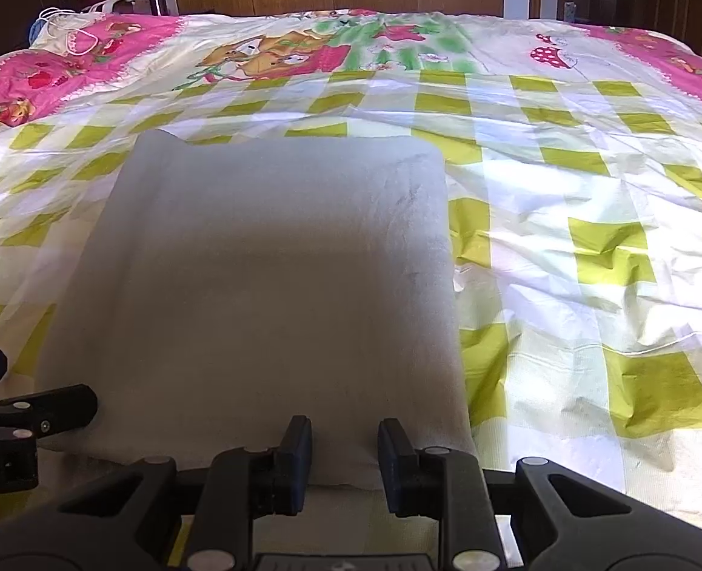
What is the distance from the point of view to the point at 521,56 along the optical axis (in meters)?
0.613

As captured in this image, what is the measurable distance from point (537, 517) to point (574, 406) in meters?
0.130

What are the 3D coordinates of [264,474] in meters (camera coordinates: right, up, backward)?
(-0.018, -0.039, -0.088)

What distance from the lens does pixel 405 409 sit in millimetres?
166

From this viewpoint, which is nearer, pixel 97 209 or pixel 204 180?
pixel 204 180

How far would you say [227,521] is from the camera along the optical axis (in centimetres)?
6.3

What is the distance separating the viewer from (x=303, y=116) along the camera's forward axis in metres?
0.438

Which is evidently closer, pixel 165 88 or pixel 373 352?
pixel 373 352

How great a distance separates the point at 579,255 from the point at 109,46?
125.7cm

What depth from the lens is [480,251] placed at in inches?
10.24

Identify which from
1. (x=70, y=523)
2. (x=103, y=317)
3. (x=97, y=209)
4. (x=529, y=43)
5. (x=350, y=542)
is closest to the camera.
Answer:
(x=70, y=523)

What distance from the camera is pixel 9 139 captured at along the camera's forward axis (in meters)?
0.506

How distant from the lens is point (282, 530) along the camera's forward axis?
0.146m

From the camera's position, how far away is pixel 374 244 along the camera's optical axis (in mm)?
233

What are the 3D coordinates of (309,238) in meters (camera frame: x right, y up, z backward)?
(-0.022, 0.025, -0.237)

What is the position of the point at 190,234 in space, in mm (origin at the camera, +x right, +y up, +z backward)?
(-88, 29, -237)

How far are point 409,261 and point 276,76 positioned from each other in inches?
19.37

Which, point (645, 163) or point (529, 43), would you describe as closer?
point (645, 163)

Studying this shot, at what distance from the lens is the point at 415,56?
592mm

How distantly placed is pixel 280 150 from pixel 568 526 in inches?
10.76

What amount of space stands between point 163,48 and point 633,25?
3.280 metres

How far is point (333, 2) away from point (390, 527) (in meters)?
2.433

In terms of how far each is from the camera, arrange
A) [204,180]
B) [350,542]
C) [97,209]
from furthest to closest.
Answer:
[97,209]
[204,180]
[350,542]
